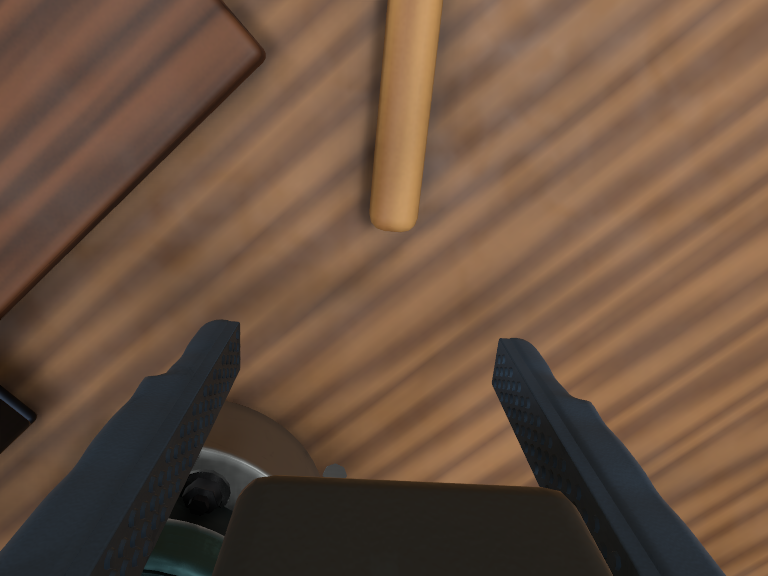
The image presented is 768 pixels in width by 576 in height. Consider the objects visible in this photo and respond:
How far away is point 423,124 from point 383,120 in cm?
1.8

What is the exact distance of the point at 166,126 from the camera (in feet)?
0.785

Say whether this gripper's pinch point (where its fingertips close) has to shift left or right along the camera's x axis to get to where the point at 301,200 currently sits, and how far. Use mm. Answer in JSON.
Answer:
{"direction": "left", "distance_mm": 38}

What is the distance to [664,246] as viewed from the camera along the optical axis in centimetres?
28.5

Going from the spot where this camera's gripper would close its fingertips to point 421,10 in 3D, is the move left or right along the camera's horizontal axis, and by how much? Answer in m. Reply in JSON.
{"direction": "right", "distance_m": 0.021}

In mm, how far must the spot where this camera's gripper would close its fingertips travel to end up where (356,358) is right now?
135

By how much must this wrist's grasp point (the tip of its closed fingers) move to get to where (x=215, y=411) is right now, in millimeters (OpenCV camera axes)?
(-40, 12, -29)

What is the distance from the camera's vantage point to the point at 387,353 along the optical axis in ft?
0.984

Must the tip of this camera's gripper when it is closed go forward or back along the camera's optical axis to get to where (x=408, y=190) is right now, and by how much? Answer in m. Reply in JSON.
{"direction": "forward", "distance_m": 0.080}

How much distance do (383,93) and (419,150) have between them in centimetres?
3.0

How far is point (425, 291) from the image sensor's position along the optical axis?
0.947 feet

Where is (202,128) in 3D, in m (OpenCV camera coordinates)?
(-0.089, -0.078, 0.257)

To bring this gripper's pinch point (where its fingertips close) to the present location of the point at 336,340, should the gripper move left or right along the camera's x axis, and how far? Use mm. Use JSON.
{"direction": "left", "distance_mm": 22}

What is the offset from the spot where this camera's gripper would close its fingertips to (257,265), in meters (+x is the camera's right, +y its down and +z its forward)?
(-0.063, -0.033, 0.113)

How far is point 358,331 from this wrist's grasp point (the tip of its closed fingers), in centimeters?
12.8

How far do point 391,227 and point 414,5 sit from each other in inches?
3.79

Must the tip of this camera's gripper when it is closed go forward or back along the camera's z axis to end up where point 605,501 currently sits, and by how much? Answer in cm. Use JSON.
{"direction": "back", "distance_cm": 7.1}

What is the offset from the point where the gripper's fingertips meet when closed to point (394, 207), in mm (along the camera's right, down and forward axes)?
(10, -59, 82)

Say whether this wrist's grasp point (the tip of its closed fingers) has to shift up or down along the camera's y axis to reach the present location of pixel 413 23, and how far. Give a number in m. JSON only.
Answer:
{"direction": "up", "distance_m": 0.134}

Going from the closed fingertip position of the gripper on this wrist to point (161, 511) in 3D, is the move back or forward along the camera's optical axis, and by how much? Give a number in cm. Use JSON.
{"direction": "back", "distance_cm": 6.6}
